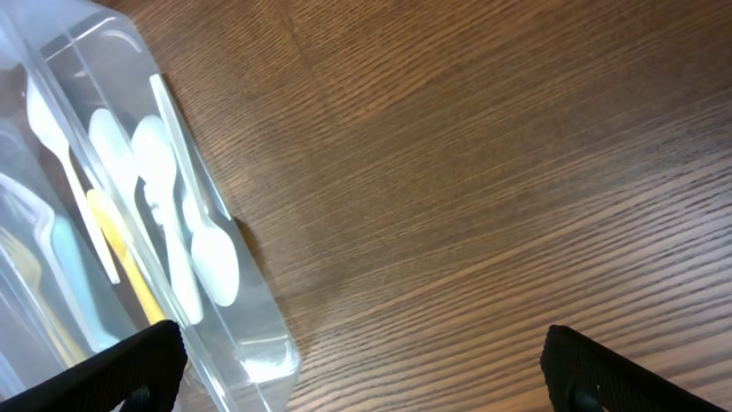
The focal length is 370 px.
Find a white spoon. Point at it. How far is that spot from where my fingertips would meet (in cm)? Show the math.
Where the fingertips would meet: pixel (361, 341), depth ≈ 9.5 cm
White spoon: pixel (151, 148), depth ≈ 26.7 cm
Forward = object depth - fingertip depth = 26.7 - 9.5 = 17.2 cm
Right of the fingertips ≈ -15.2 cm
Down from the fingertips ≈ -7.6 cm
Straight-line distance = sqrt(forward^2 + right^2 + down^2) = sqrt(17.2^2 + (-15.2)^2 + (-7.6)^2) = 24.2 cm
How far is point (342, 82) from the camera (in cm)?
23.5
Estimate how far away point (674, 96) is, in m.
0.21
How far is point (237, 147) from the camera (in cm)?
25.7
